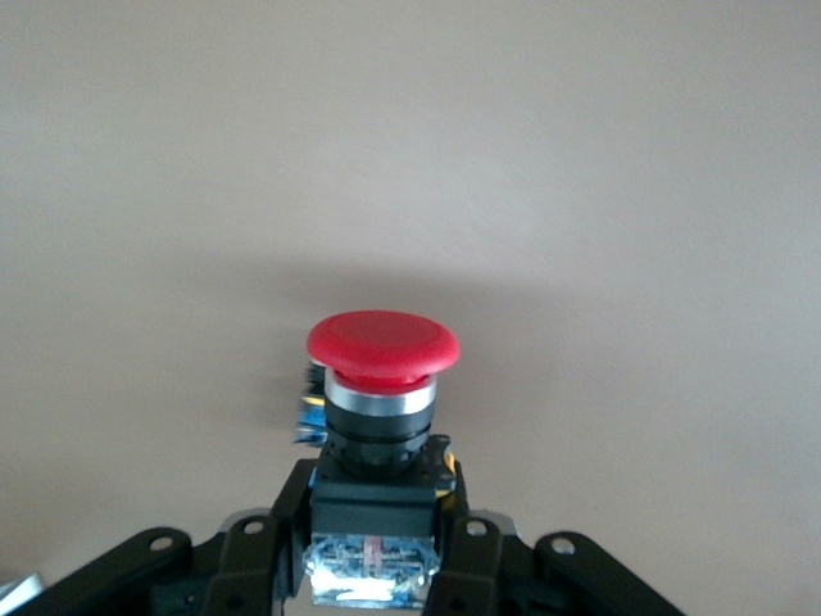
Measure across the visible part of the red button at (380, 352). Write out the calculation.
True size ~ 3.8 cm
Edge pixels: (309, 352), (458, 352)
Apparent size = 458 - 309 = 149 px
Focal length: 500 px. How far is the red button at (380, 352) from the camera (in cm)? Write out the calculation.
Depth = focal length * true size / apparent size = 500 * 3.8 / 149 = 12.8 cm
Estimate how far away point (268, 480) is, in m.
0.389
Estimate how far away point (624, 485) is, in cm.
38.1
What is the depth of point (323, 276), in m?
0.362
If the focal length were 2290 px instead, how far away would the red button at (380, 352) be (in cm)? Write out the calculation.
Depth = focal length * true size / apparent size = 2290 * 3.8 / 149 = 58.4 cm
